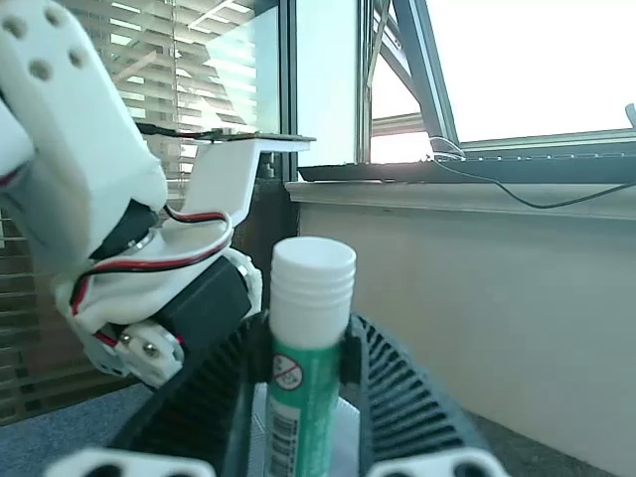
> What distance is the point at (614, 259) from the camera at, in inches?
16.3in
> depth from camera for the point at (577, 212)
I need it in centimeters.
41.7cm
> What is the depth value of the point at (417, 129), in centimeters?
101.2cm
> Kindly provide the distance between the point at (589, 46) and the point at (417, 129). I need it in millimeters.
366mm
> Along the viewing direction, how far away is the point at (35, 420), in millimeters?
525mm
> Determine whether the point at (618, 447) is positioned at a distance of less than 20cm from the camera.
No
